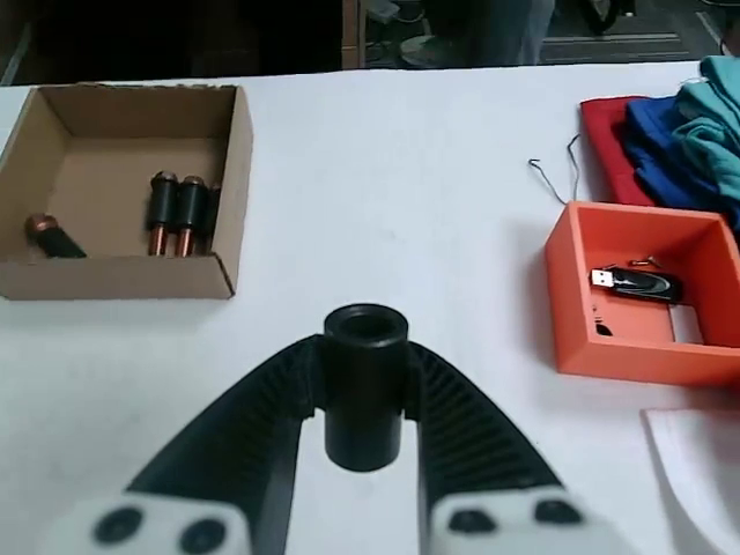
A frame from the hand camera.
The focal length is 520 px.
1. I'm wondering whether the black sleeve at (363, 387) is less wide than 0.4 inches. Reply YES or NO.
NO.
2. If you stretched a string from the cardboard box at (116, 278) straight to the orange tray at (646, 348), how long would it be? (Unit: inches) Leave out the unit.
12.3
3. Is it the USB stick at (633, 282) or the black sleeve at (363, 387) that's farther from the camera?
USB stick
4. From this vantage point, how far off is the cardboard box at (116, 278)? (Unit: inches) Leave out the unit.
12.6
